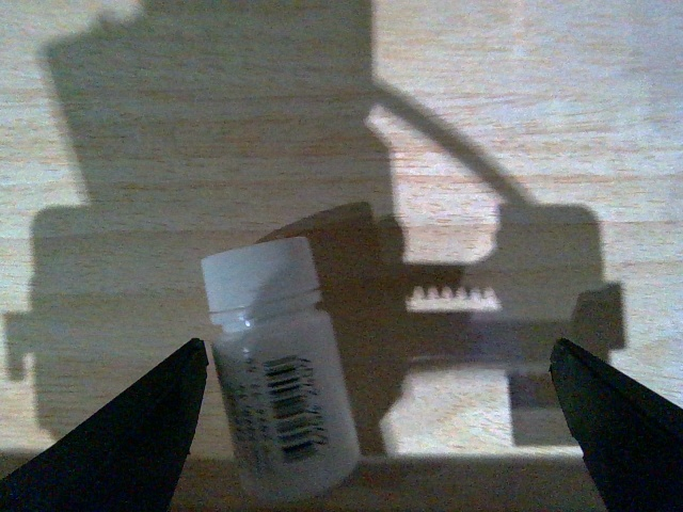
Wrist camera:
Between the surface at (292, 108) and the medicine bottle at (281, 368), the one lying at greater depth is the surface at (292, 108).
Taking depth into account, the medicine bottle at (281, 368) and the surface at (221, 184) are 56 mm apart.
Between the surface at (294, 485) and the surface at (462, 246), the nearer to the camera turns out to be the surface at (294, 485).
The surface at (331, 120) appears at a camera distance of 113 mm.
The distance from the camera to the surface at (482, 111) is 112 mm.
